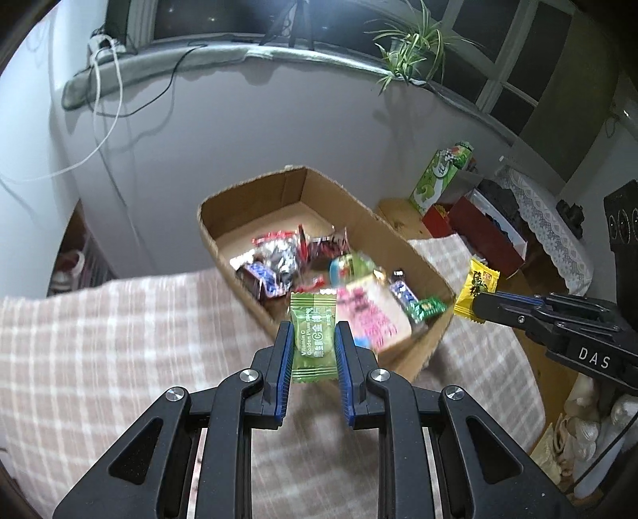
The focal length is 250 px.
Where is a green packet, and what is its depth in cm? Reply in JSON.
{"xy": [313, 312], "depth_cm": 12.6}
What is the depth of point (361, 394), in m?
0.074
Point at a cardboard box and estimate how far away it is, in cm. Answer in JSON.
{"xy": [280, 201], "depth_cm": 32.6}
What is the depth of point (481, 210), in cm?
71.9
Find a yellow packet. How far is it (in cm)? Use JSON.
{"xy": [481, 278], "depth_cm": 13.8}
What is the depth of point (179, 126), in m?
0.417
